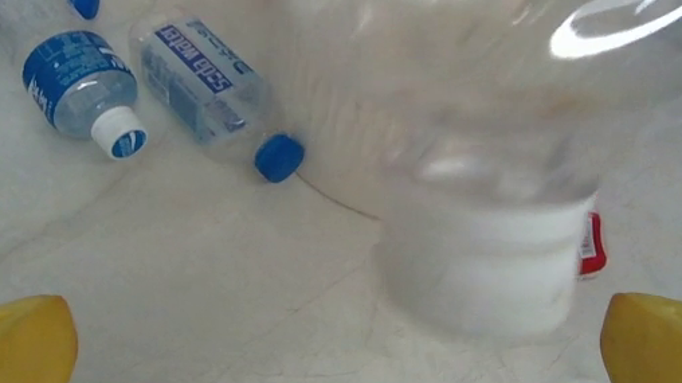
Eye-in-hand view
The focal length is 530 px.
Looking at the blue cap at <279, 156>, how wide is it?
Just about 0.033 meters.
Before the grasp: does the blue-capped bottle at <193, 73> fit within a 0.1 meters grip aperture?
yes
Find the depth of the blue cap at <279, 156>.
It's 0.359 meters away.
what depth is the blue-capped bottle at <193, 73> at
Close to 0.372 meters.
